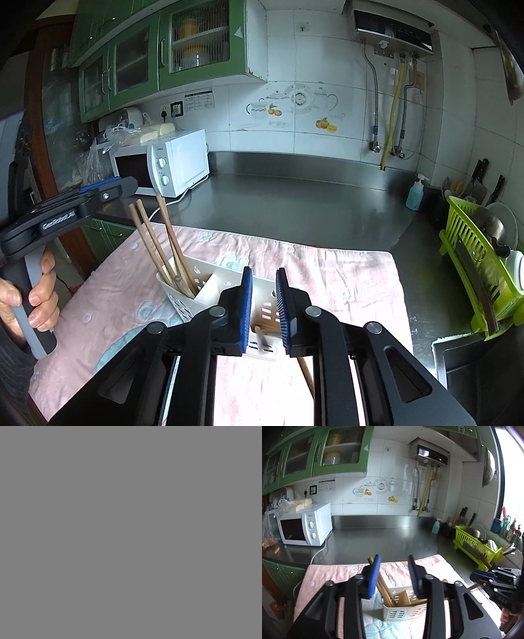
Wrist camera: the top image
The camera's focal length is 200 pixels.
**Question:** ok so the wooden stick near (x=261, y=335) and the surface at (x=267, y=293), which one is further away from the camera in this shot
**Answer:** The surface at (x=267, y=293).

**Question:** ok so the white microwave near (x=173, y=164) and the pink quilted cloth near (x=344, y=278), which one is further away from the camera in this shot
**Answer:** The white microwave.

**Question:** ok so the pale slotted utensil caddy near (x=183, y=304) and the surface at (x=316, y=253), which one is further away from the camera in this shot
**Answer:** The surface at (x=316, y=253).

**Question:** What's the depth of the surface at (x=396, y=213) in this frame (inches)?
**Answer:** 27.0 in.

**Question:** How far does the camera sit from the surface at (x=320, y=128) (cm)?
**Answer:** 83.0 cm.

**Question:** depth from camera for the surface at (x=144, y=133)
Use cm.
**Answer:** 75.3 cm.

